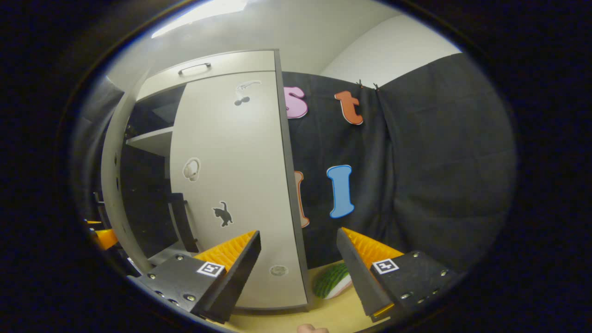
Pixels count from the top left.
Q: Estimate depth: the spot at (409, 151). Answer in a sentence.
A: The camera sees the spot at (409, 151) at a depth of 26.5 inches.
Q: What's the distance to the spot at (229, 96) from the camera position? Answer in a sentence.
A: The photo places the spot at (229, 96) at a depth of 10.8 inches.
Q: At what distance from the camera does the spot at (396, 255) appear? Answer in a sentence.
A: The spot at (396, 255) appears at a camera distance of 2.9 inches.
Q: What's the 3D distance the spot at (244, 154) to the spot at (396, 255)? Answer in a sentence.
A: A string stretched from the spot at (244, 154) to the spot at (396, 255) would measure 11.2 inches.
Q: Guess how far the spot at (244, 154) is from the lens. Answer in a sentence.
A: The camera is separated from the spot at (244, 154) by 10.7 inches.
Q: what is distance of the spot at (423, 155) to the camera
Answer in a sentence.
A: The range from the camera to the spot at (423, 155) is 23.0 inches.
Q: Measure how far the spot at (409, 151) and the spot at (215, 95) are from each other. Answer in a sentence.
A: A straight line from the spot at (409, 151) to the spot at (215, 95) would be 37.0 inches long.
